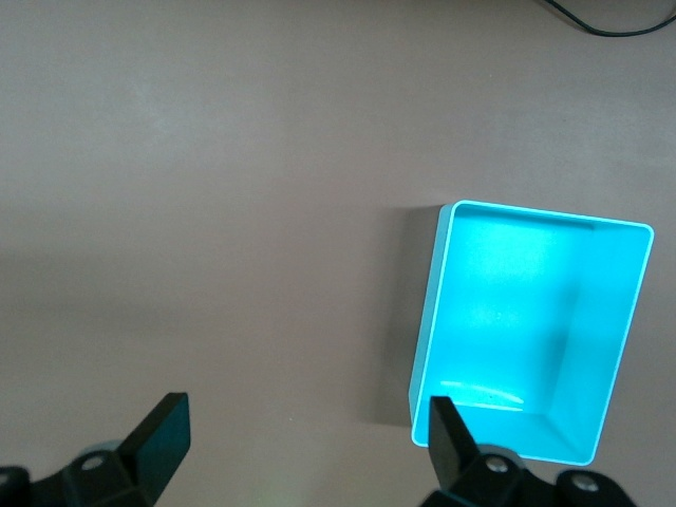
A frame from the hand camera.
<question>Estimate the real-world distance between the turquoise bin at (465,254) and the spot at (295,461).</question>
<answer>0.419 meters</answer>
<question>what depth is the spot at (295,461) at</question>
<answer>0.648 meters</answer>
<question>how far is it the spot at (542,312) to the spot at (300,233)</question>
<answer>0.371 meters</answer>
